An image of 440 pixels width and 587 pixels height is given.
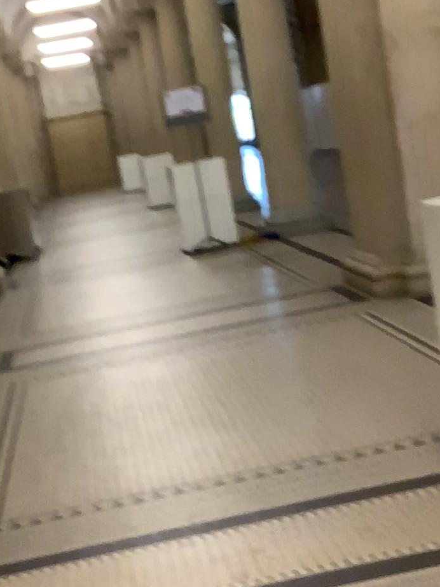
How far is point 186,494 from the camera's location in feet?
12.9

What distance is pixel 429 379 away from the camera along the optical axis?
489cm

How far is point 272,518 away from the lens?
356 cm

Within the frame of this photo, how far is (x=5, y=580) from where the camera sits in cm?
341

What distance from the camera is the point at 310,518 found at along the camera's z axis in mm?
3509

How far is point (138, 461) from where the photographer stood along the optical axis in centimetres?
441

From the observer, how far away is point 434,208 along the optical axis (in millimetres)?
3190
